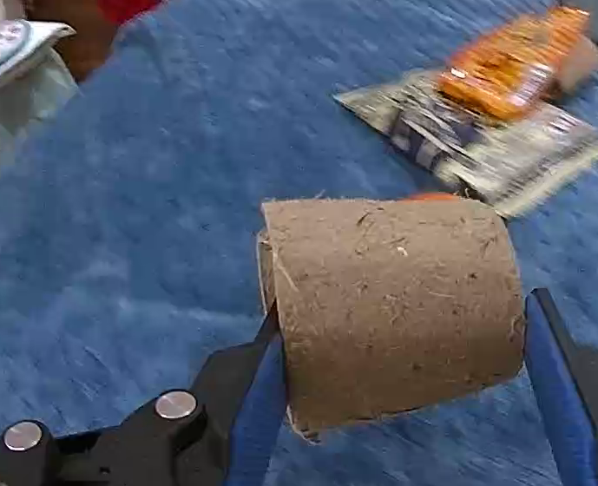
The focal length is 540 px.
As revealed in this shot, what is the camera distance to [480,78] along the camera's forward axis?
0.279 m

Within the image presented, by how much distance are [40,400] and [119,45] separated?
1.055 feet

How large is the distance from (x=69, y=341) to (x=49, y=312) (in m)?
0.020

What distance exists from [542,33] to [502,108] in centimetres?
9.0

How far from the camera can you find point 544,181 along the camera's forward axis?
23.1cm

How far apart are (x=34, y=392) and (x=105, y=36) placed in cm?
128.1

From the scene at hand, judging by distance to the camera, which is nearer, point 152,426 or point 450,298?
point 152,426

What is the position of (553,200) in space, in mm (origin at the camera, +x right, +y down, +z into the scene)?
(115, -18, 225)

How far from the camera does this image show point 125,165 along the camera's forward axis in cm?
28.1

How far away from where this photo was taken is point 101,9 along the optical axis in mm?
1193

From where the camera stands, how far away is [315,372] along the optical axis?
0.110 meters

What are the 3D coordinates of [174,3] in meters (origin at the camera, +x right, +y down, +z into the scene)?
(-0.120, -0.209, 0.444)

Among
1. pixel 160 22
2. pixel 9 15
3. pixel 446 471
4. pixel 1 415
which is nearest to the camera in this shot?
pixel 446 471

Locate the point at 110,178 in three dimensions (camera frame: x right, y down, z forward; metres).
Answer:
(-0.102, -0.031, 0.274)

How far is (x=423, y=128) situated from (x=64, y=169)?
198 mm

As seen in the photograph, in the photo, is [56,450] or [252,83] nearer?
[56,450]

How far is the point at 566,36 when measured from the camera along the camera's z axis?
28.5cm

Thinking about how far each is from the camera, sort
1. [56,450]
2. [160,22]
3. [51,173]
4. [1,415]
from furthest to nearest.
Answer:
[160,22] > [51,173] > [1,415] > [56,450]

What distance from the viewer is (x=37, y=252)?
0.234 m

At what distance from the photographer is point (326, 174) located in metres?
0.257

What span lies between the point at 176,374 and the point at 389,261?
102 mm

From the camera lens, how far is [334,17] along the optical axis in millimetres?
380
